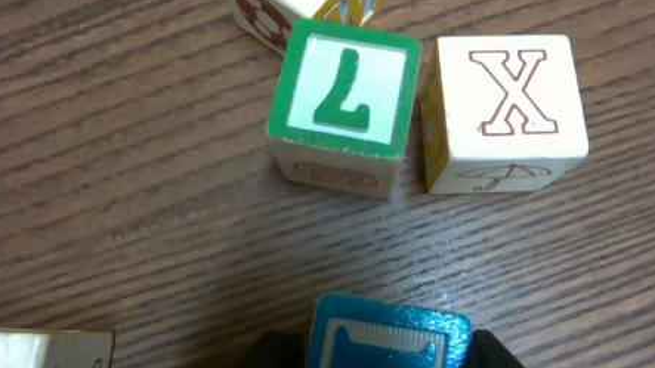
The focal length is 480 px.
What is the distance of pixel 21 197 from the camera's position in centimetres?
13.5

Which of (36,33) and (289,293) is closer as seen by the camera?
(289,293)

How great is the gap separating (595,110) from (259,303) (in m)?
0.11

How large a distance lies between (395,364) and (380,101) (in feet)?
0.18

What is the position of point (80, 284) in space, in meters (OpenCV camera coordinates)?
(-0.063, 0.026, 0.127)

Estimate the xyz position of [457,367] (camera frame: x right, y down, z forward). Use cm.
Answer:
(2.2, 3.1, 7.9)

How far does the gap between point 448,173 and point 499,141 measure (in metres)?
0.01

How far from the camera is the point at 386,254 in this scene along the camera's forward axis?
0.12m

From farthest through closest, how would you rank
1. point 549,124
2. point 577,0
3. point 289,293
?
point 577,0
point 289,293
point 549,124

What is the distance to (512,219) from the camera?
0.12 m

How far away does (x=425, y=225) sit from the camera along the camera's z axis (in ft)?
0.41

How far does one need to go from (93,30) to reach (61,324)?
0.09 m

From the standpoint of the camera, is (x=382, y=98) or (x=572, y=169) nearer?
(x=382, y=98)

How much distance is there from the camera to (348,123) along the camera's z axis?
102 mm

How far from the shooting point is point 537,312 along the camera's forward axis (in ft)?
0.39

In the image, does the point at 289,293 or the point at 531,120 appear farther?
the point at 289,293

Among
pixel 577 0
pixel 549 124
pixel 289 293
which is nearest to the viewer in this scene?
pixel 549 124

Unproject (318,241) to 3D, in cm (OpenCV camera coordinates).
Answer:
(-0.2, 1.5, 12.6)

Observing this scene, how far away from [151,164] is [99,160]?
0.047 ft

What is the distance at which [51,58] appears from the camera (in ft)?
0.49

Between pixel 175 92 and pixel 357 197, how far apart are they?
0.200 feet

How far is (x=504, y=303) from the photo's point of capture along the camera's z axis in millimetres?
119

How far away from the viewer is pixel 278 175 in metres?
0.13
